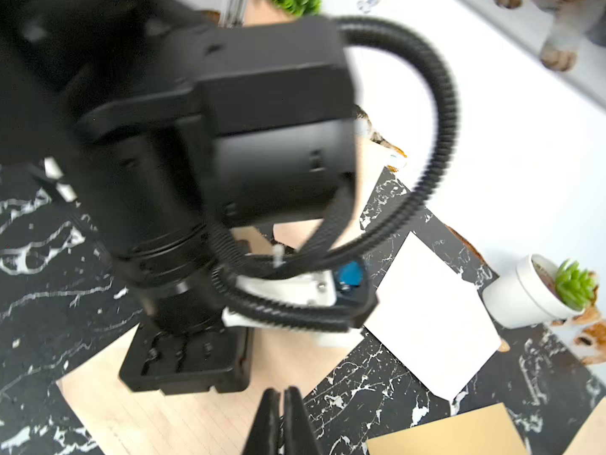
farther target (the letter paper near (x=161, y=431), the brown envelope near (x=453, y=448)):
The brown envelope.
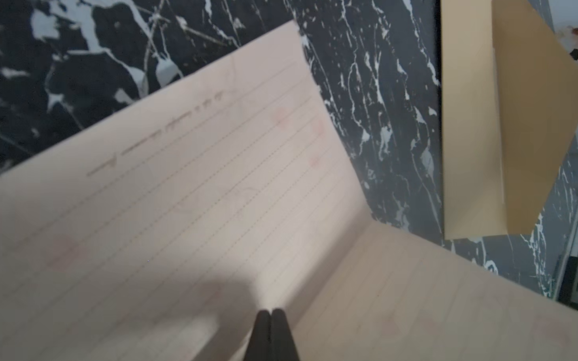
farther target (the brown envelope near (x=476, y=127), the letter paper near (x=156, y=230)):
The brown envelope.
